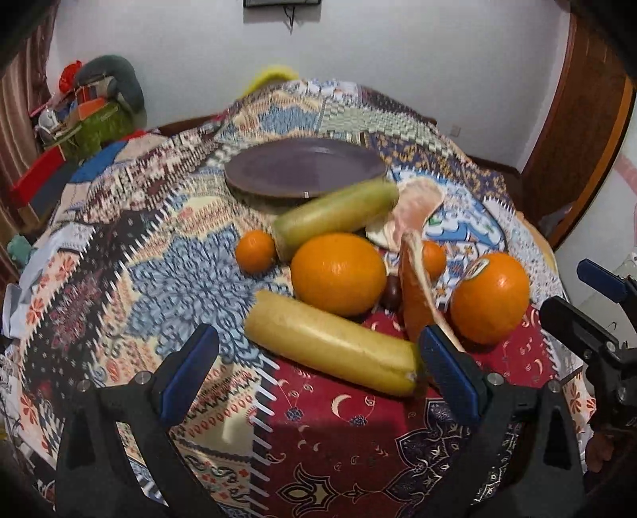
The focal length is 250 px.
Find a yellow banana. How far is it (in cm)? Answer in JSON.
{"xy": [333, 343], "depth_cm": 12.0}
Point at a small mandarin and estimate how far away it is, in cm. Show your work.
Pixel: (255, 251)
Edge pixels: (249, 230), (260, 274)
Apparent span = sqrt((260 - 249)**2 + (274 - 230)**2) = 45 px
Actual span ~ 3.3 cm
Distance = focal length * actual span / apparent span = 250 * 3.3 / 45 = 18.3 cm
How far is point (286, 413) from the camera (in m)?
0.113
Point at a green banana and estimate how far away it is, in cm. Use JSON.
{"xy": [335, 217], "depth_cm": 18.6}
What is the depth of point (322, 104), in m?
0.473
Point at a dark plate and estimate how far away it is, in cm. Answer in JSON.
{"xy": [305, 169], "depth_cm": 27.7}
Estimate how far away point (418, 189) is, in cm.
23.8
